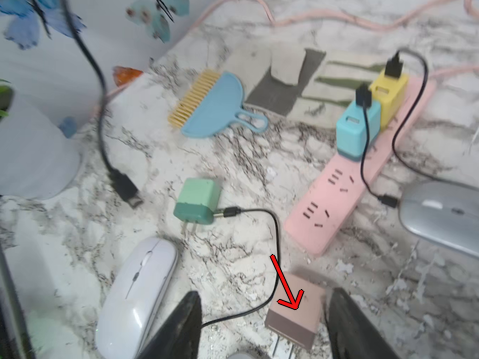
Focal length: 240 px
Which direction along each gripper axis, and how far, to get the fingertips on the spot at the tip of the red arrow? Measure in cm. 2.9 right / 9.8 down / 6.8 forward
